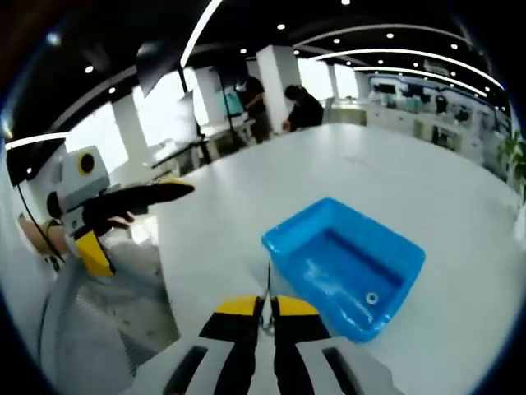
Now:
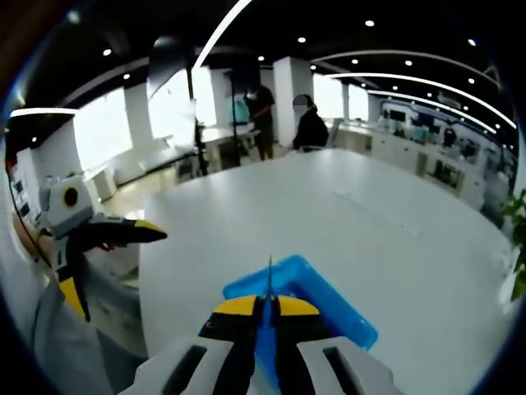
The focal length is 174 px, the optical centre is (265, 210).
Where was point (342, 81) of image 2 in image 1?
[327, 62]
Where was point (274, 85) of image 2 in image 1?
[260, 75]
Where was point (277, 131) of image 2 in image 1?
[270, 119]
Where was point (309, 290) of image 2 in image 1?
[345, 233]
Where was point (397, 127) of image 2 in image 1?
[388, 99]
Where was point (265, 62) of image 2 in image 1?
[249, 54]
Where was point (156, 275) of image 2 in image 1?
[178, 254]
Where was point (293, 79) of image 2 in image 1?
[278, 66]
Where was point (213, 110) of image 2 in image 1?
[203, 109]
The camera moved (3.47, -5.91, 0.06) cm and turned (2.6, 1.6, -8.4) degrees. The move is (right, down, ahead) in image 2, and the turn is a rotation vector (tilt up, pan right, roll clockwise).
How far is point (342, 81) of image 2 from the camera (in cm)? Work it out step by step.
Match in image 1: (327, 62)
Lens distortion: too large to triangulate
Depth: about 356.7 cm
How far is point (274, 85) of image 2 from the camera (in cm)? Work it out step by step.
Match in image 1: (260, 75)
Lens distortion: too large to triangulate
Depth: about 330.4 cm
